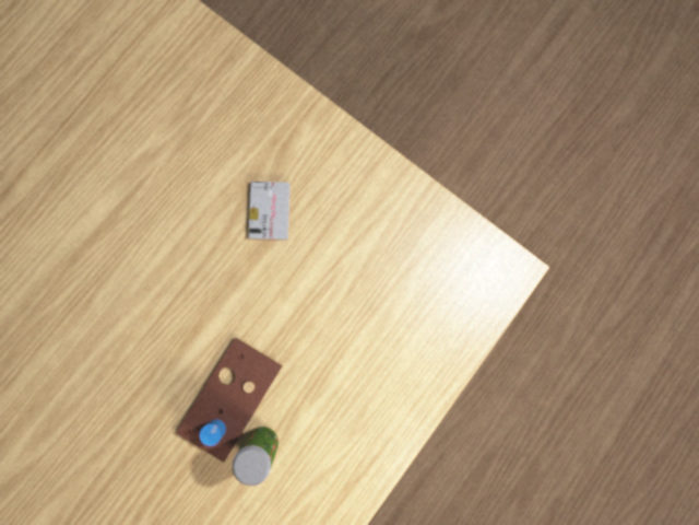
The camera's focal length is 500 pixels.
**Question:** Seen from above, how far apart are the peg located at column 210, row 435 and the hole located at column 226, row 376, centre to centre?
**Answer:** 8.5 centimeters

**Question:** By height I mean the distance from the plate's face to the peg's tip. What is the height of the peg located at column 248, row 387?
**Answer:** 0.7 centimeters

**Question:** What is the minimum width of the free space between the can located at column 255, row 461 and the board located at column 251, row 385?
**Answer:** 1.0 centimeters

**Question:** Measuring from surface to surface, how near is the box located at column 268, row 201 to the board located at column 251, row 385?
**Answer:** 16.5 centimeters

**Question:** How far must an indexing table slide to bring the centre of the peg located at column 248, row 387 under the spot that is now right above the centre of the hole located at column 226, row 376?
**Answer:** 4.1 centimeters

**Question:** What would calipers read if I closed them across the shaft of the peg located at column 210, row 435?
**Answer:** 3.2 centimeters

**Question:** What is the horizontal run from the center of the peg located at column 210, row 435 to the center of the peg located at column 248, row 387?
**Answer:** 8.5 centimeters

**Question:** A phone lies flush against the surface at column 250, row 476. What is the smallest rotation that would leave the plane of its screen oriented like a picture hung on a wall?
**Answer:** 90 degrees

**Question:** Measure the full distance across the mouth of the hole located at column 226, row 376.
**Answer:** 2.8 centimeters

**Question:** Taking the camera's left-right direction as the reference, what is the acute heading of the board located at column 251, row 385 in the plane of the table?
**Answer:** 59 degrees

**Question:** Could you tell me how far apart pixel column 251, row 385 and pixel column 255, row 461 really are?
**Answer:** 14.5 centimeters

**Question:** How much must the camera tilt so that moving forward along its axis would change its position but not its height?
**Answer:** 83 degrees

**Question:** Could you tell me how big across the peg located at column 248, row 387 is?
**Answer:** 1.7 centimeters

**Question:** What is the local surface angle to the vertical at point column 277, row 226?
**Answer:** 90 degrees

